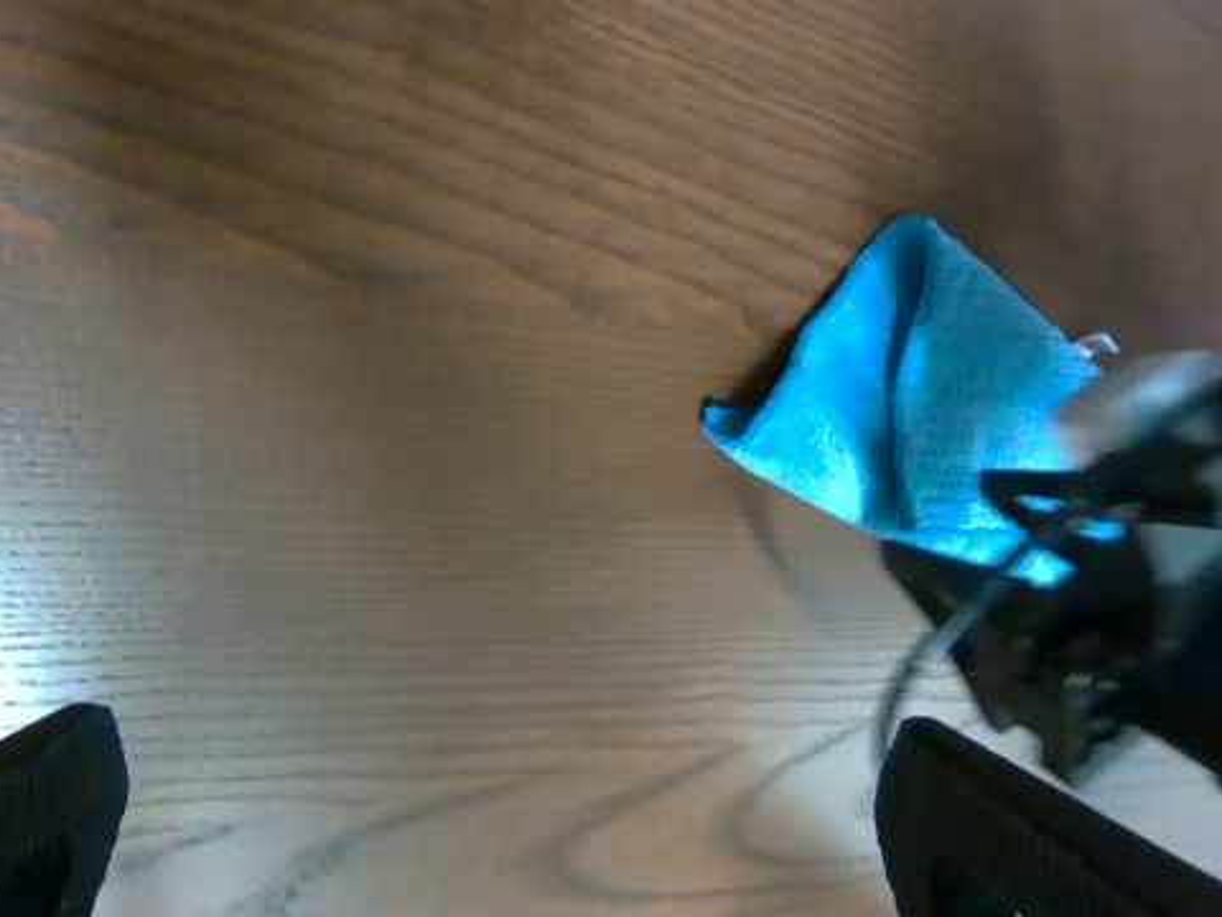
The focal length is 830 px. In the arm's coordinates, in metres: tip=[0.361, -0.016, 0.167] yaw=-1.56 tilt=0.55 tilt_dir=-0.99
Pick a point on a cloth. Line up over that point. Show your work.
Cloth: pixel (933, 373)
Where the gripper would land: (220, 479)
Offset right in the picture ≈ 0.299 m
Offset up in the picture ≈ 0.028 m
Picture right, in the arm's axes = (cos(yaw), sin(yaw)) = (cos(-1.56), sin(-1.56)) = (0.011, -1.000)
Picture up, in the arm's axes = (-sin(yaw), cos(yaw)) = (1.000, 0.011)
Move = offset right × picture right + offset up × picture up = 0.299 × (0.011, -1.000) + 0.028 × (1.000, 0.011) = (0.031, -0.299) m
New position = tip + move = (0.361, -0.016) + (0.031, -0.299) = (0.392, -0.315) m
Length of the move = √(0.031² + (-0.299)²) = 0.301 m
Lined up before moving (within 0.02 m)? 0.301 ≥ 0.02, so no
